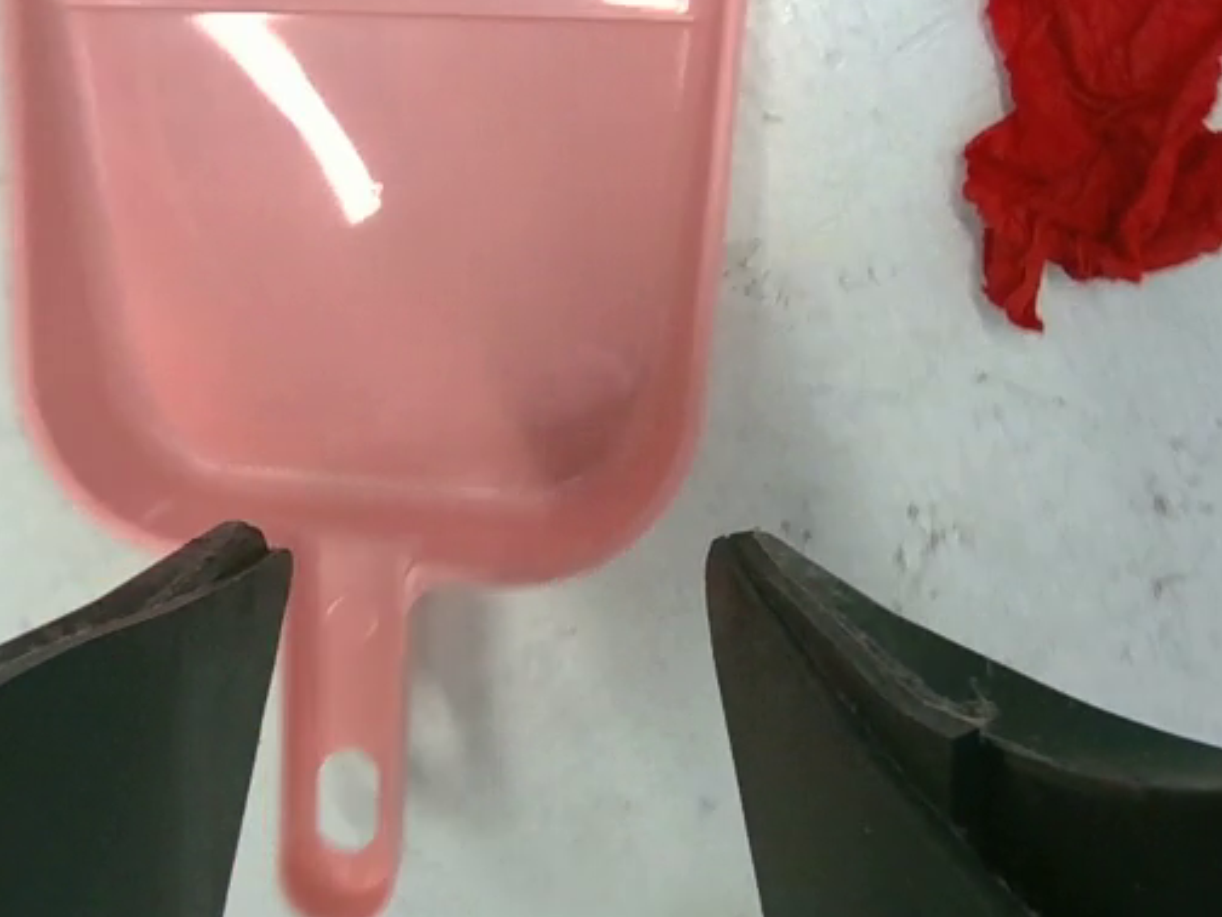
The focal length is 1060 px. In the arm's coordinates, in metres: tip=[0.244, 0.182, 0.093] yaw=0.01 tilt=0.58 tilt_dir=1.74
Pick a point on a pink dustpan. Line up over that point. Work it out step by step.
Pink dustpan: at (389, 253)
Going straight down, the gripper lands at: (535, 387)
Offset right in the picture ≈ -0.032 m
Offset up in the picture ≈ 0.029 m
Picture right, in the arm's axes = (cos(yaw), sin(yaw)) = (cos(0.01), sin(0.01)) = (1.000, 0.010)
Picture up, in the arm's axes = (-sin(yaw), cos(yaw)) = (-0.010, 1.000)
Move = offset right × picture right + offset up × picture up = -0.032 × (1.000, 0.010) + 0.029 × (-0.010, 1.000) = (-0.032, 0.029) m
New position = tip + move = (0.244, 0.182) + (-0.032, 0.029) = (0.212, 0.211) m
Distance to move = √((-0.032)² + 0.029²) = 0.043 m
Lined up already (within 0.02 m)? 0.043 ≥ 0.02, so no
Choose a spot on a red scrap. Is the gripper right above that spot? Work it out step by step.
Red scrap: at (1116, 107)
Going straight down, the gripper lands at: (535, 387)
Offset right in the picture ≈ 0.109 m
Offset up in the picture ≈ 0.060 m
Picture right, in the arm's axes = (cos(yaw), sin(yaw)) = (cos(0.01), sin(0.01)) = (1.000, 0.010)
Picture up, in the arm's axes = (-sin(yaw), cos(yaw)) = (-0.010, 1.000)
Move = offset right × picture right + offset up × picture up = 0.109 × (1.000, 0.010) + 0.060 × (-0.010, 1.000) = (0.108, 0.061) m
New position = tip + move = (0.244, 0.182) + (0.108, 0.061) = (0.352, 0.243) m
Distance to move = √(0.108² + 0.061²) = 0.124 m
Lined up (within 0.02 m)? 0.124 ≥ 0.02, so no
